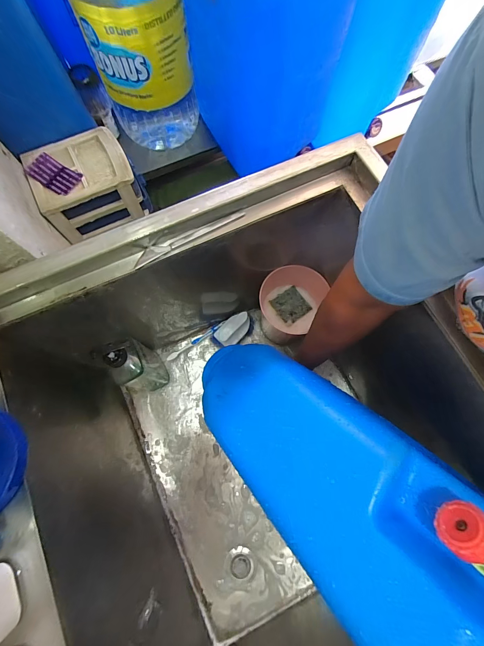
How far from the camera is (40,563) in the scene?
0.301 metres

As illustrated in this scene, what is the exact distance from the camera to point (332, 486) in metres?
0.289

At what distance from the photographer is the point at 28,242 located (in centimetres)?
38.5

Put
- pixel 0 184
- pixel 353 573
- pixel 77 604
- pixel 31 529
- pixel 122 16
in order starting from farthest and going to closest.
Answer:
pixel 77 604, pixel 122 16, pixel 0 184, pixel 31 529, pixel 353 573

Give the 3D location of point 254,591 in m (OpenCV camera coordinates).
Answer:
(0.027, 0.578, 0.611)

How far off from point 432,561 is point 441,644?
1.95 inches

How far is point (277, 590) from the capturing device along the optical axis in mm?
610

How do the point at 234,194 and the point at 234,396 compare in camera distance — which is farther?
the point at 234,396

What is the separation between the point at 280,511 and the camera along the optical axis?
311mm

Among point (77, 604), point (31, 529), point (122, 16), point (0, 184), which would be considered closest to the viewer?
point (31, 529)

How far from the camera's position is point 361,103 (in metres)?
0.576

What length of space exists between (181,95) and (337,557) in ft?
2.652

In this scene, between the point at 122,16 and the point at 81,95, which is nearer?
the point at 122,16

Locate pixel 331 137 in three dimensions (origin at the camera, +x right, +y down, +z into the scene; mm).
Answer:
(192, -399, 612)

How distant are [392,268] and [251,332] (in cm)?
51.6

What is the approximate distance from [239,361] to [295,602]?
22.24 inches

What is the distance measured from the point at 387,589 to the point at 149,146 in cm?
89.4

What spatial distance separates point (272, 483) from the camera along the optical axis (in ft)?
1.066

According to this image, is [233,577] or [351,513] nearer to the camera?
[351,513]

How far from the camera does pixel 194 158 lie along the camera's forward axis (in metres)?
0.721

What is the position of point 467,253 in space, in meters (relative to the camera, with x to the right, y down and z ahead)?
(0.167, -0.051, 0.210)

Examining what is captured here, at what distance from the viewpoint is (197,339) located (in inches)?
29.67

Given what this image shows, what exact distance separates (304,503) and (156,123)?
2.666 feet
